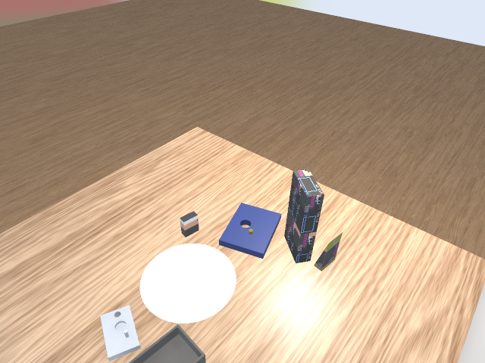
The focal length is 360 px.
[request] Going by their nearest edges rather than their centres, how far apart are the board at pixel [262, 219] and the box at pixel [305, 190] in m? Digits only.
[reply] 0.025
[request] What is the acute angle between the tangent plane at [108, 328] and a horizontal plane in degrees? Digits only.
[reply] 0
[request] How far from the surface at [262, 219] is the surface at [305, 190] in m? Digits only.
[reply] 0.220
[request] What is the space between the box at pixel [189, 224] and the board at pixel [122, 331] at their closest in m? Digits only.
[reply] 0.210
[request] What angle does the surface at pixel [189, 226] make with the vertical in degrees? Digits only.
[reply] 0
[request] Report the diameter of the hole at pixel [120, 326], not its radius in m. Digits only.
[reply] 0.021
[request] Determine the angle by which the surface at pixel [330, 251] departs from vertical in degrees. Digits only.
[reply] 0
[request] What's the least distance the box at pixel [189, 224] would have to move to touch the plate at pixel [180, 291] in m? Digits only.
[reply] 0.037
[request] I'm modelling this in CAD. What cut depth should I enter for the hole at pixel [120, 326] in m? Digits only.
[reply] 0.006
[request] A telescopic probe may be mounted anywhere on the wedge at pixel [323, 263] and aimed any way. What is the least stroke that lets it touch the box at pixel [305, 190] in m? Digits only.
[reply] 0.013
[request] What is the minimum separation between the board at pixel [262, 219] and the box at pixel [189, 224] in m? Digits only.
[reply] 0.065
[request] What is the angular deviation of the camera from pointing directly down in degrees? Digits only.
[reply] 51
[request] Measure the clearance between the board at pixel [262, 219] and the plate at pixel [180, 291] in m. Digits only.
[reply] 0.027
